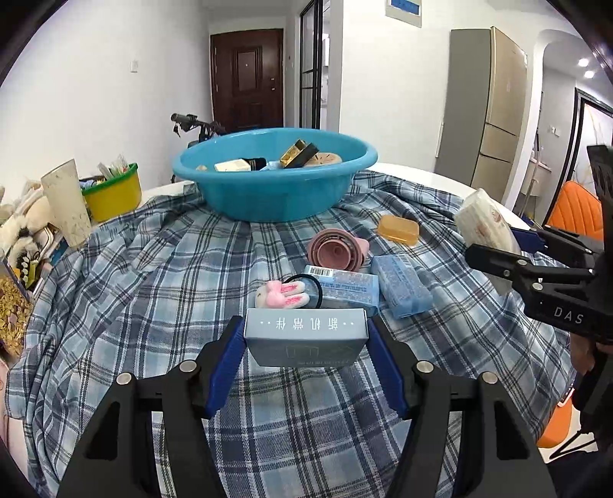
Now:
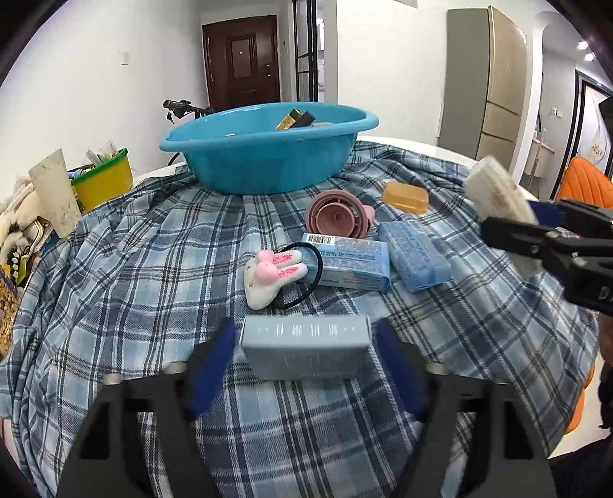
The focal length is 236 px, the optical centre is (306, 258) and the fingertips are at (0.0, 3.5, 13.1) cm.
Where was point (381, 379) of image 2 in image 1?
[366, 391]
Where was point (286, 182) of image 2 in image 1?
[290, 213]
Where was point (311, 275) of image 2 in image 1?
[312, 302]
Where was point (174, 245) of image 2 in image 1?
[189, 268]
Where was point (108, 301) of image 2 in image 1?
[129, 316]
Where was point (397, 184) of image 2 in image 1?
[391, 217]
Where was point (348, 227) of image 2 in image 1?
[344, 261]
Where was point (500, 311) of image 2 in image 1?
[476, 335]
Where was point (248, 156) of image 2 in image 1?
[256, 190]
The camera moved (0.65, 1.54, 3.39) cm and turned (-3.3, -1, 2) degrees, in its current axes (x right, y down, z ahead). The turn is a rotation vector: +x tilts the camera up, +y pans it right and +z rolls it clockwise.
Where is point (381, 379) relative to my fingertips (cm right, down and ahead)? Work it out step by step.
In image 1: (366, 391)
Lens distortion: too large to triangulate
Depth by eye ≈ 13.1 cm
Right of the camera ≈ 4.8 cm
Down from the camera ≈ 7.7 cm
Offset = (right, down, depth) - fingertips = (4.8, 7.7, 13.1) - (0.0, 3.5, 13.1) = (4.8, 4.2, 0.0) cm
Would the fingertips close on that exact spot? no
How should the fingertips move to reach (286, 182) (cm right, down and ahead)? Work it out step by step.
In image 1: (290, 213)
Lens distortion: too large to triangulate
Depth by eye ≈ 28.8 cm
Right of the camera ≈ -2.6 cm
Down from the camera ≈ -9.6 cm
Offset = (right, down, depth) - fingertips = (-2.6, -9.6, 28.8) - (0.0, 3.5, 13.1) = (-2.6, -13.1, 15.7) cm
Would the fingertips close on that exact spot? no
